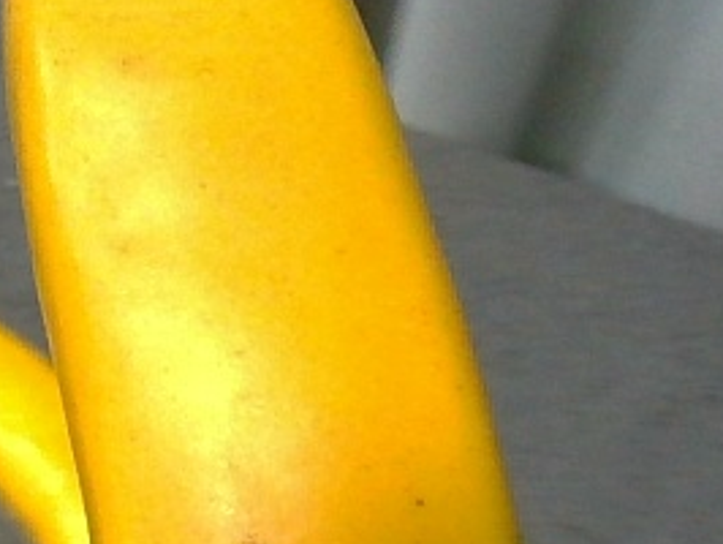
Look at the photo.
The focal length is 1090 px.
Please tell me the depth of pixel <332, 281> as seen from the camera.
78 millimeters
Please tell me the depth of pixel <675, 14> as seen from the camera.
402 millimeters
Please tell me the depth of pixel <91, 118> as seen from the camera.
81 millimeters
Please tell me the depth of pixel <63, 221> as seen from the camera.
80 millimeters
